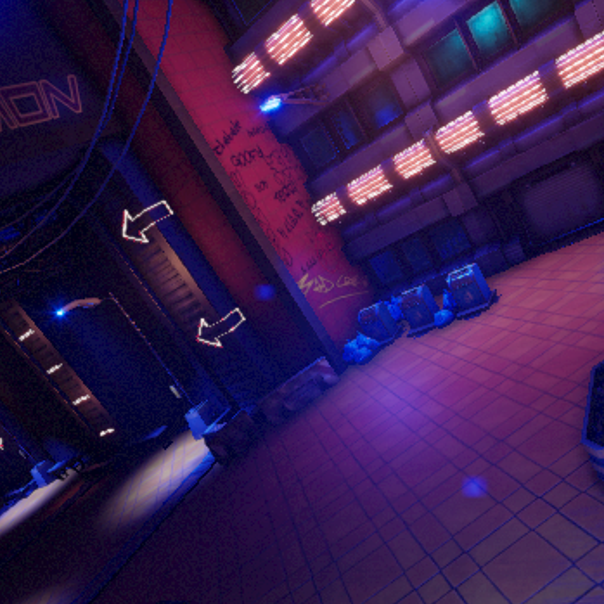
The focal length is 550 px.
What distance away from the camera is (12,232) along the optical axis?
1794cm

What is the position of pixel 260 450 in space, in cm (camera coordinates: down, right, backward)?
(426, -114, -1539)

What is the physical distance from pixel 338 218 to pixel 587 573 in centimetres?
1521

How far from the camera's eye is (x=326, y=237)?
768 inches

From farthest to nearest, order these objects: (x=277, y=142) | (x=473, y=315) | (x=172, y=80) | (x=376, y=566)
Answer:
(x=277, y=142) → (x=172, y=80) → (x=473, y=315) → (x=376, y=566)

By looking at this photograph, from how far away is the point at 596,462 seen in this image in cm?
661

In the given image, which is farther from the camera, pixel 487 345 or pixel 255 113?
pixel 255 113

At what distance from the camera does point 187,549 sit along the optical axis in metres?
12.4

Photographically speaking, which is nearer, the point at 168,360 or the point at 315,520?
the point at 315,520

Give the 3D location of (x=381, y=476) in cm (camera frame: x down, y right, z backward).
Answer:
(344, 157, -1038)

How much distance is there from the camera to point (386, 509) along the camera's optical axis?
30.5 feet

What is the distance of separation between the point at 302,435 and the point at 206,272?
623 centimetres

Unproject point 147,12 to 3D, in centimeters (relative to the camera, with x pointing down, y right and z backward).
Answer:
(-775, -410, -1690)

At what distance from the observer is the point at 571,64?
13961 mm

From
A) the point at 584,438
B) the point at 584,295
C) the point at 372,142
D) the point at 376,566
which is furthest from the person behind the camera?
the point at 372,142

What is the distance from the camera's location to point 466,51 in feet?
53.1

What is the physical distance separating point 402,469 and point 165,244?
10.5 metres

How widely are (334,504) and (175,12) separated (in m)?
14.8

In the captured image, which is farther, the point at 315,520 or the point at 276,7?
the point at 276,7

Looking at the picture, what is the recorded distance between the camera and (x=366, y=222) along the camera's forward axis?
764 inches

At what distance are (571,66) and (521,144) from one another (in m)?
2.47

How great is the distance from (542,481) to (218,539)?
742 cm

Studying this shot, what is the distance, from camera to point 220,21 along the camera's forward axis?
19.2 meters
